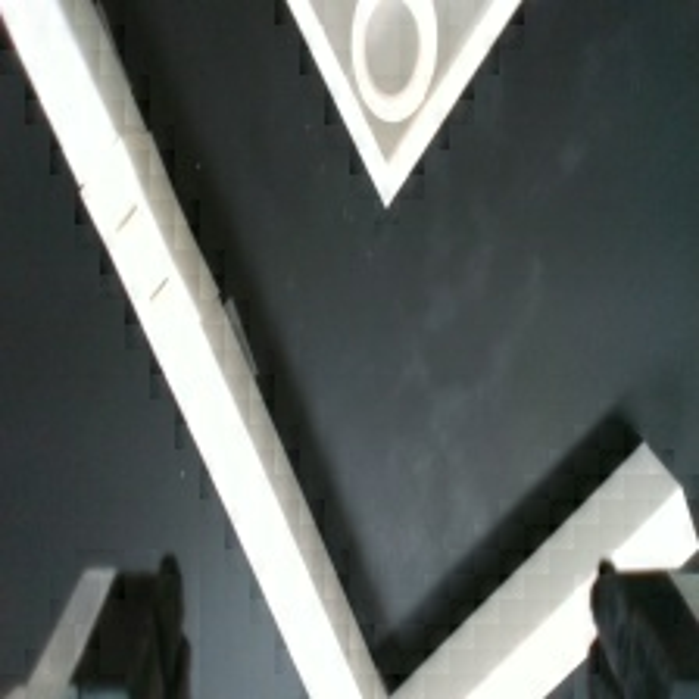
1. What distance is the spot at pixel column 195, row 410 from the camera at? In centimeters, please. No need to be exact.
Approx. 21 cm
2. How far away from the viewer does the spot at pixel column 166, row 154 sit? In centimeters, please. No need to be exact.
Approx. 22 cm
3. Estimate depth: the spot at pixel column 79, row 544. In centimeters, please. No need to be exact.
Approx. 25 cm
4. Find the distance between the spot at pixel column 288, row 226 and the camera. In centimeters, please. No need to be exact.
Approx. 23 cm
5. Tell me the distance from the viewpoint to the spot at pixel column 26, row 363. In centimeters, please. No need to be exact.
Approx. 24 cm
